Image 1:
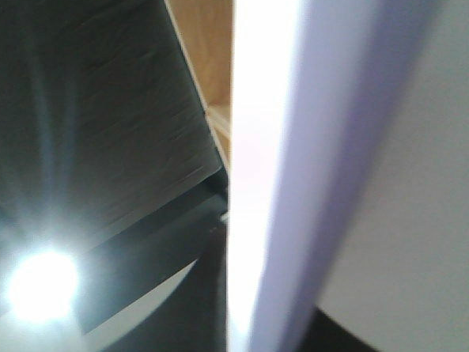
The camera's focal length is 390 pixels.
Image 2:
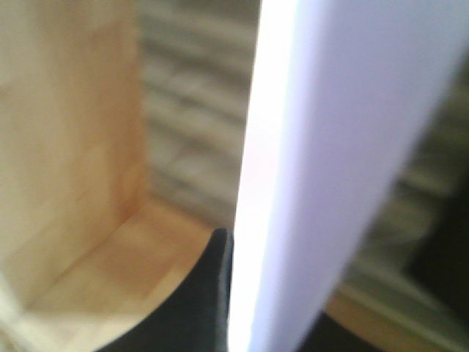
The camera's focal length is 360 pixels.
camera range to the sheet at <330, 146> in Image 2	19 cm
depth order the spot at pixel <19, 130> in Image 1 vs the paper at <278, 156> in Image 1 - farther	The spot at pixel <19, 130> in Image 1
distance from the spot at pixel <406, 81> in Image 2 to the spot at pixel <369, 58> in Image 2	8 cm
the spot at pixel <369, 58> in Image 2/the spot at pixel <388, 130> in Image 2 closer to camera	The spot at pixel <369, 58> in Image 2
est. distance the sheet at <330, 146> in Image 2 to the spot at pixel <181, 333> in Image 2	14 cm
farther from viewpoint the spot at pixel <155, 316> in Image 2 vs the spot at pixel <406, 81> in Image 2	The spot at pixel <406, 81> in Image 2
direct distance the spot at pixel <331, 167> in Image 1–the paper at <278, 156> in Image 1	2 cm
